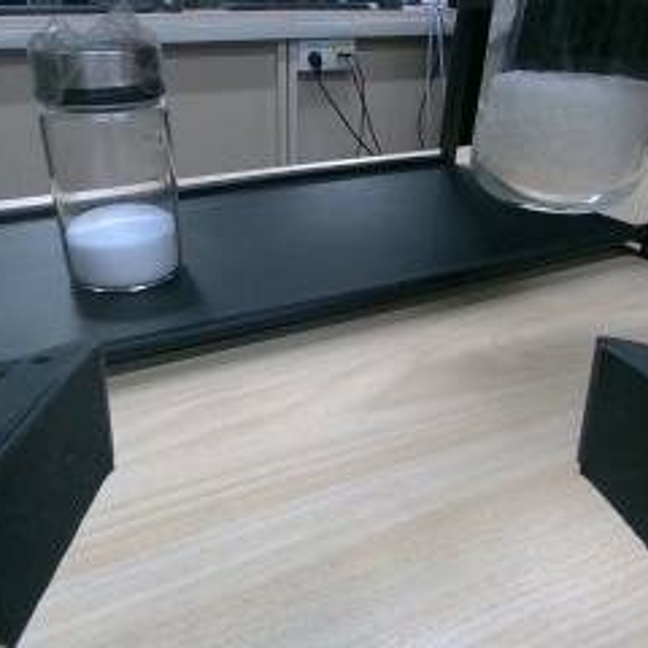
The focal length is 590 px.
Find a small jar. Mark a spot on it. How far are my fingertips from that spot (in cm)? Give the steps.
Where the fingertips would meet: at (346, 363), depth: about 11.4 cm
Small jar: at (109, 120), depth: about 24.4 cm
Forward = object depth - fingertip depth = 24.4 - 11.4 = 13.0 cm
Right of the fingertips: about -8.8 cm
Down from the fingertips: about -9.3 cm
Distance = sqrt(forward^2 + right^2 + down^2) = sqrt(13.0^2 + (-8.8)^2 + (-9.3)^2) = 18.2 cm
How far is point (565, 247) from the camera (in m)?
0.318
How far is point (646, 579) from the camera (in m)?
0.151
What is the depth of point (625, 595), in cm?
14.7
